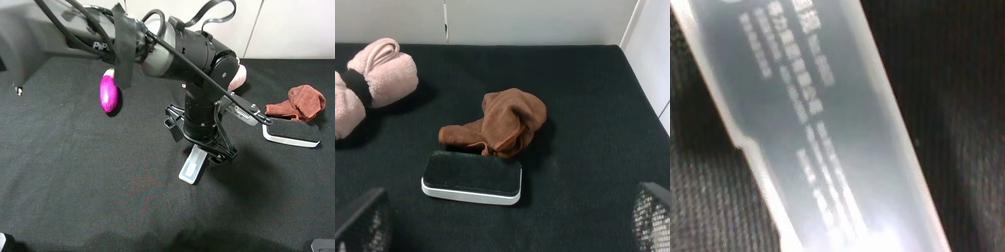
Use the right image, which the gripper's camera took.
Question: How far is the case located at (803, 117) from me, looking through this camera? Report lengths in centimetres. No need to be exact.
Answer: Its depth is about 13 cm.

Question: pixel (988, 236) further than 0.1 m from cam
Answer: yes

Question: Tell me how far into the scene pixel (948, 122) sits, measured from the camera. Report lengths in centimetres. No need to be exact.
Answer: About 15 cm.

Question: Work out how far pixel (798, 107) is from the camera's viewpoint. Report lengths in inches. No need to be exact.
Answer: About 5 in from the camera.

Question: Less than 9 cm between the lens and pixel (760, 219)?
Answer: no

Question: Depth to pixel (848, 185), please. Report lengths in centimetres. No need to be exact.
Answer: 13 cm from the camera.

